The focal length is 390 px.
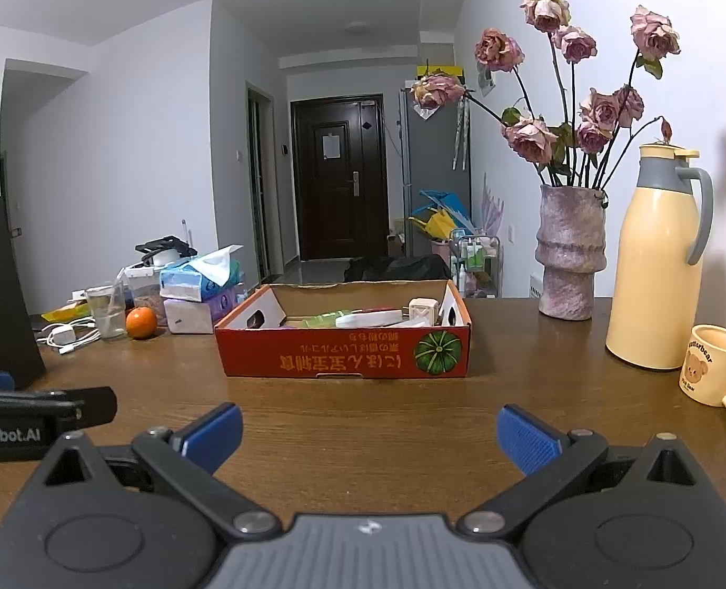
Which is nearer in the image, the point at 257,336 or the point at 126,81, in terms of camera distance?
the point at 257,336

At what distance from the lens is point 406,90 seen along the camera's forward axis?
2880 millimetres

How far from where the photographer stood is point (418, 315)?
640 millimetres

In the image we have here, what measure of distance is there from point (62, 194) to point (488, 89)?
12.135 ft

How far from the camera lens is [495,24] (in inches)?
69.67

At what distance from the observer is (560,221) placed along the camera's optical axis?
0.594 metres

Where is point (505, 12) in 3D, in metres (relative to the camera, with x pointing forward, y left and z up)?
(1.545, -0.724, 1.480)

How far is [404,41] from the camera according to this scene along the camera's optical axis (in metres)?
3.873

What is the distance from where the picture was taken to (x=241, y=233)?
338.0 cm

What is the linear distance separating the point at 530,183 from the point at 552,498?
69.46 inches

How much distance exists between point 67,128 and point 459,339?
3998 mm

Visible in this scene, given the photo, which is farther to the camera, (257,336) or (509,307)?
(509,307)

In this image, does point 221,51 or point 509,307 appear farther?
point 221,51

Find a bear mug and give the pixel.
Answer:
[715, 364]

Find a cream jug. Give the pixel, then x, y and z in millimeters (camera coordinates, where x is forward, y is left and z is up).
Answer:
(655, 262), at (408, -382, 48)

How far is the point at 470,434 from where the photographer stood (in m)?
0.360

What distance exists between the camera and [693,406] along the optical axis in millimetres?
334

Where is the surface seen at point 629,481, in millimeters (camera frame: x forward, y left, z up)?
(59, -54, -37)

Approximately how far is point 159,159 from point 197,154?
354 mm
